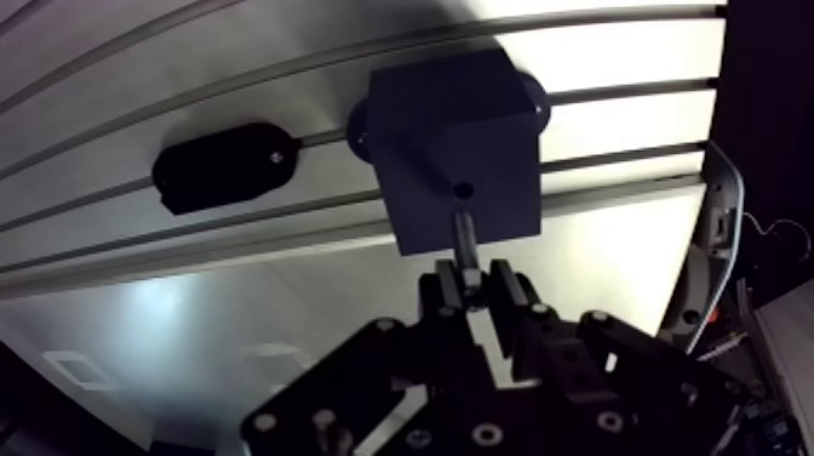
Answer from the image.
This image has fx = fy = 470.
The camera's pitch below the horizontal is 49°.
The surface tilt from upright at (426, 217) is 88°.
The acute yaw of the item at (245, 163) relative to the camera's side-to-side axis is 10°.
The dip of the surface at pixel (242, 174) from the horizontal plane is 21°.
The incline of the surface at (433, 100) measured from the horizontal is 86°.
